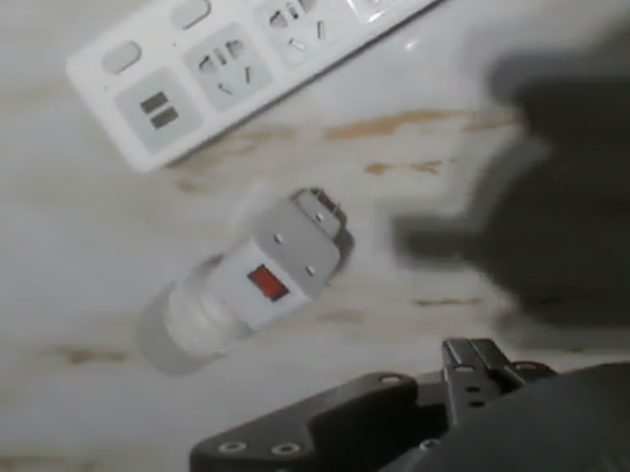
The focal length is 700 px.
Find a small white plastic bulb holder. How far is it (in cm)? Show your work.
Location: (265, 279)
Edge pixels: (221, 255), (273, 321)
Apparent span = √((273 − 221)² + (321 − 255)²) = 84 px
Real span ≈ 3.9 cm
Depth = focal length × real span / apparent span = 700 × 3.9 / 84 = 32.5 cm
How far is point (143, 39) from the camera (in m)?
0.339
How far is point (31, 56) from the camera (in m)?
0.377
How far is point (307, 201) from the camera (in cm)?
37.2
